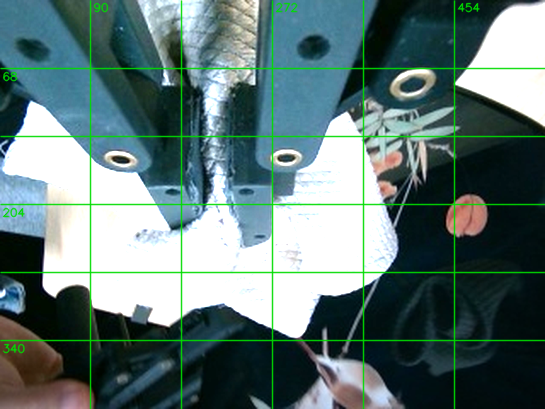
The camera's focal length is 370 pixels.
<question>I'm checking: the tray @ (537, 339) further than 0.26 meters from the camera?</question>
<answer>No</answer>
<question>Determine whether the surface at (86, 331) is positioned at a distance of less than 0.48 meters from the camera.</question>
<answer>Yes</answer>
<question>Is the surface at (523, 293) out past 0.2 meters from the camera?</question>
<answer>No</answer>
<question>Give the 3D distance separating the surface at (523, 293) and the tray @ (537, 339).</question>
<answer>Roughly 0.016 meters</answer>
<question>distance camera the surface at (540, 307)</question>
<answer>Roughly 0.132 meters</answer>
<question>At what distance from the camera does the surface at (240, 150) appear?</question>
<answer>Roughly 0.081 meters</answer>
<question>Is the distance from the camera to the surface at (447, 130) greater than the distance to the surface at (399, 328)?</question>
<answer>Yes</answer>
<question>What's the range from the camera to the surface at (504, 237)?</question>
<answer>Roughly 0.148 meters</answer>
